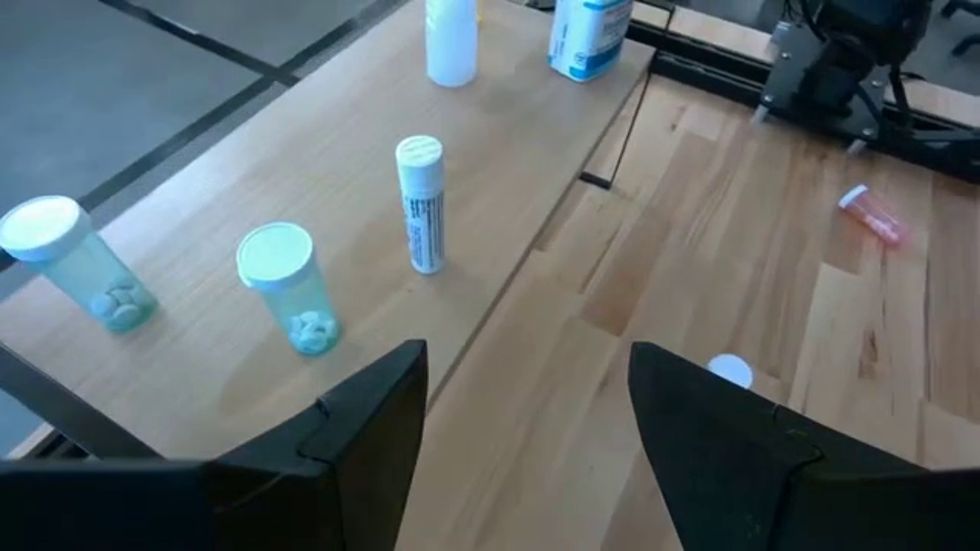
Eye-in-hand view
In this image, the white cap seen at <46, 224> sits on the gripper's left.
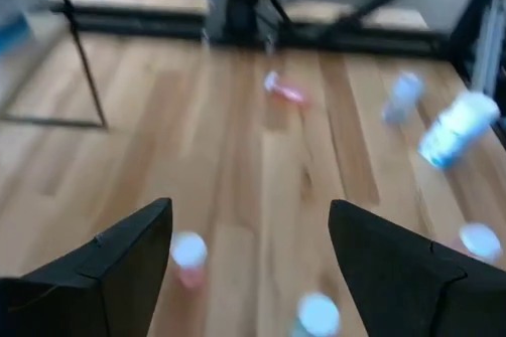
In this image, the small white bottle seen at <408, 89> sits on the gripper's right.
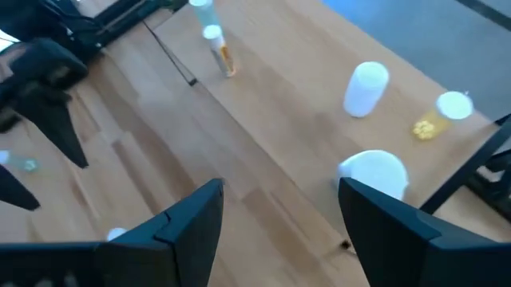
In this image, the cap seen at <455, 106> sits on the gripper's right.
